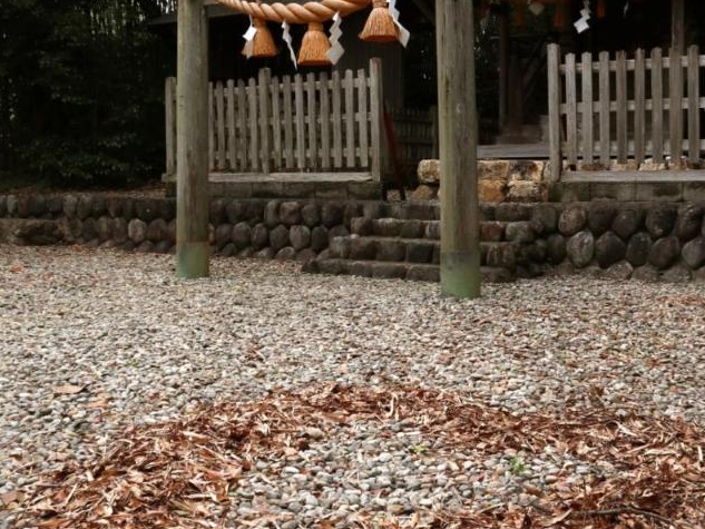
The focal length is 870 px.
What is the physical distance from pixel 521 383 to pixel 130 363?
1715 mm

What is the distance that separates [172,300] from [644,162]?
3870mm

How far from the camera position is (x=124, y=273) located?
22.8 ft

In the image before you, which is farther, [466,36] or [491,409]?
[466,36]

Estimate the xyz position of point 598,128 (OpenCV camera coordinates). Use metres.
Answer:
(1.94, -1.09, 7.22)

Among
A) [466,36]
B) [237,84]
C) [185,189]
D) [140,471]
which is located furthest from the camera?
[237,84]

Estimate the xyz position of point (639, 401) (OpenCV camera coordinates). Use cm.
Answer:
(109, 52, 356)

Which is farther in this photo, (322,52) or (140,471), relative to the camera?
(322,52)

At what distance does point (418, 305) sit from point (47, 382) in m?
2.51

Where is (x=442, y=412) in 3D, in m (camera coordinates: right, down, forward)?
(0.32, 0.54, 3.29)

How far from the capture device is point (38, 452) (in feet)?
9.30

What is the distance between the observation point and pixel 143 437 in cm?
298

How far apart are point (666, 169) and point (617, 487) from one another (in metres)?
4.74

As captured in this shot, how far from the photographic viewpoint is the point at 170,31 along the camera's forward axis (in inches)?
502

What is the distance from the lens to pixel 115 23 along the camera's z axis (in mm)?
13362

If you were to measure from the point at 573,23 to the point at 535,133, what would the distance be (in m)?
1.48

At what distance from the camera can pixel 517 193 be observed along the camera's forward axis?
289 inches

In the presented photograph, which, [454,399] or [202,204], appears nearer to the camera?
[454,399]

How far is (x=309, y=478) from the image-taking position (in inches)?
106

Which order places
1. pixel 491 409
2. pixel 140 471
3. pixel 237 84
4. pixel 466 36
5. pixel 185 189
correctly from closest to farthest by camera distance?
pixel 140 471 → pixel 491 409 → pixel 466 36 → pixel 185 189 → pixel 237 84

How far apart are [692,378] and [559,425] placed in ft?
3.40

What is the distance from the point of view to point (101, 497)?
2503 mm

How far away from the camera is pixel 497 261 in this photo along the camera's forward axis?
6.48m
